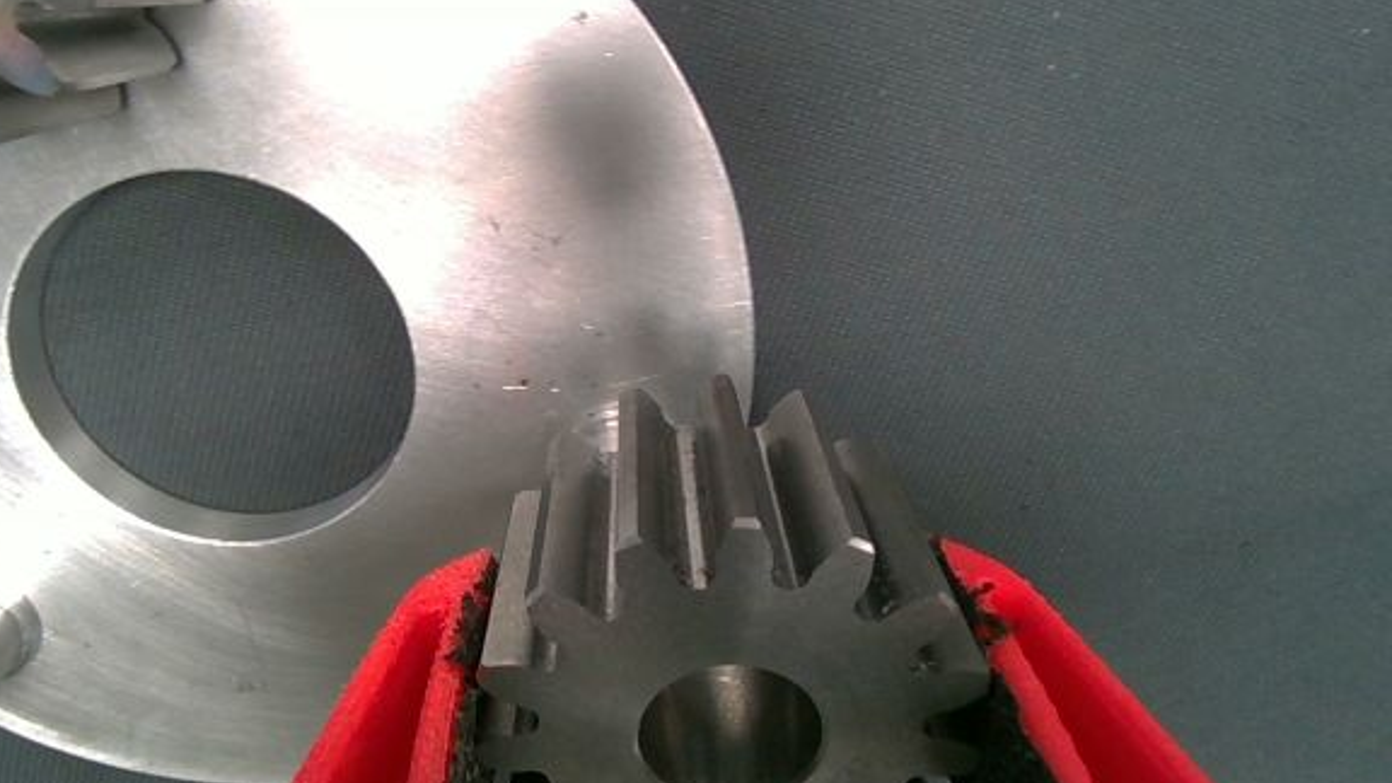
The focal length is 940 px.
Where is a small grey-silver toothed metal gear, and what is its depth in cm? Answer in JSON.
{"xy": [728, 644], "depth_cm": 7.4}
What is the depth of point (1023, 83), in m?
0.112
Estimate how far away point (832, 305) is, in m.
0.121
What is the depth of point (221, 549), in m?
0.123
